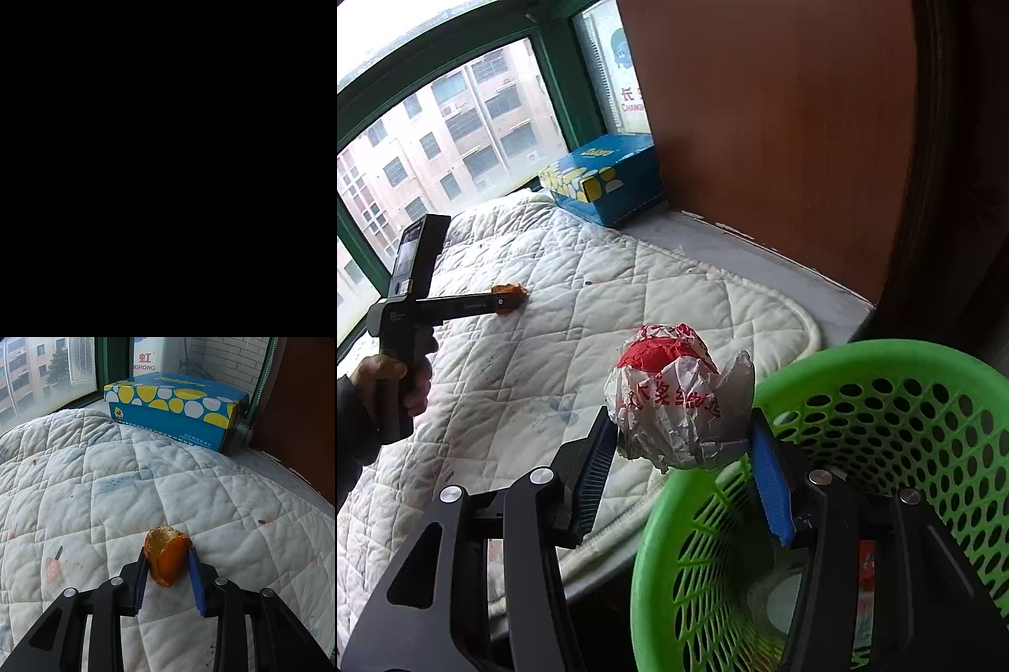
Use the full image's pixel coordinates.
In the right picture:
<question>With the gripper opened to 11 centimeters, will the crumpled wrapper located at <683, 402> fit between the fingers?
A. Yes B. No</question>
<answer>A</answer>
<question>What is the depth value of the crumpled wrapper located at <683, 402>?
A. 7.2 centimeters B. 10.2 centimeters</question>
<answer>B</answer>
